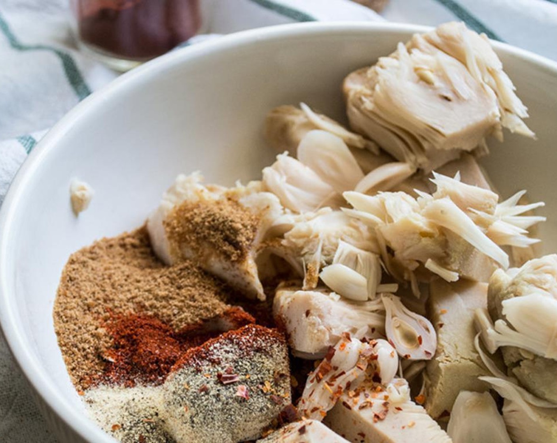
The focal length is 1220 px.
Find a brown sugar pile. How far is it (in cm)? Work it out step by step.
Pixel: (127, 294)
Edges: (55, 319), (215, 277)
Size in the image = √((215 - 55)² + (319 - 277)²) = 165 px
Actual size ≈ 5.0 cm
Depth = focal length × actual size / size in the image = 1220 × 5.0 / 165 = 37.0 cm
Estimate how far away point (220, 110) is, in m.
0.430
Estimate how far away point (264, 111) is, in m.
0.436
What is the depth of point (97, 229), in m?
0.394
